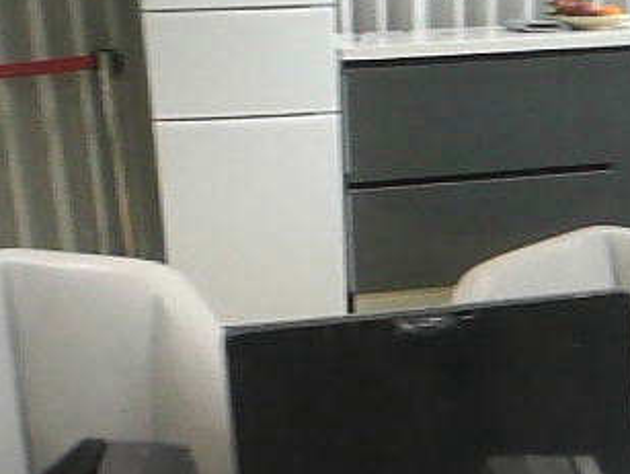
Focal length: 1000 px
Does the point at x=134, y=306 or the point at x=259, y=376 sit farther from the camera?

Probably the point at x=134, y=306.

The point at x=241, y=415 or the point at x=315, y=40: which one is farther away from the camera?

The more distant is the point at x=315, y=40.

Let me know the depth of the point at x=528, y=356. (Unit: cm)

About 70.5 centimeters from the camera.

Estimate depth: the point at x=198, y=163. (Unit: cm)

Looks like 317.4 centimeters.

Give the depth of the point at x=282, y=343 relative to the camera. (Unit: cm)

The camera is 67.4 centimeters from the point at x=282, y=343.

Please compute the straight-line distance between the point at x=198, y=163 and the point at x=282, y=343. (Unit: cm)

Roughly 254.1 centimeters in a straight line.

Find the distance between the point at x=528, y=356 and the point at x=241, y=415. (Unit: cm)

It comes to 20.6 centimeters.

